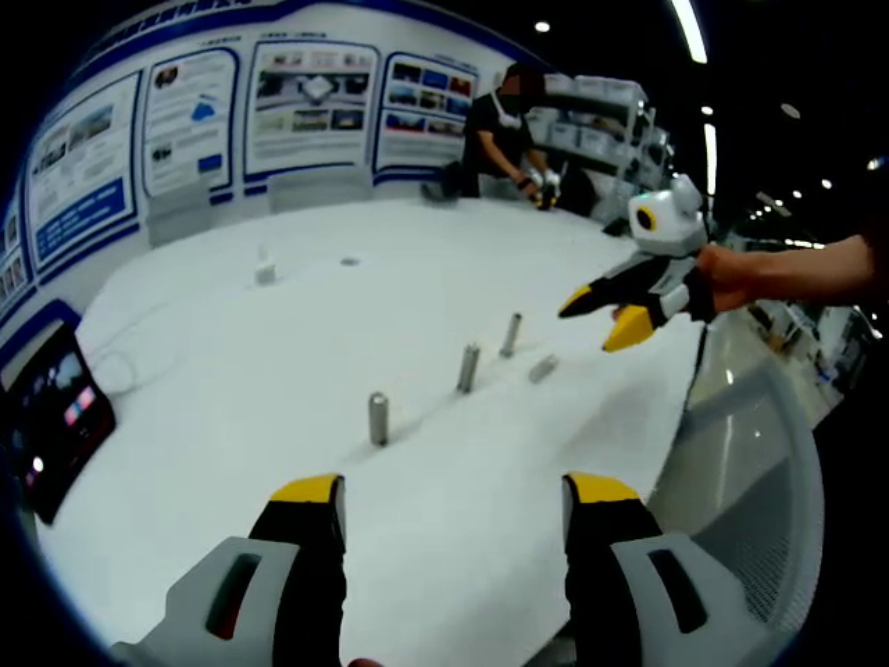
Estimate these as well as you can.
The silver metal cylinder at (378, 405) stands 5.7 cm high.
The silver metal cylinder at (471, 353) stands 5.6 cm high.
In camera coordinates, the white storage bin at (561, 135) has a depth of 204.7 cm.
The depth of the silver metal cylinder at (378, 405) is 21.1 cm.
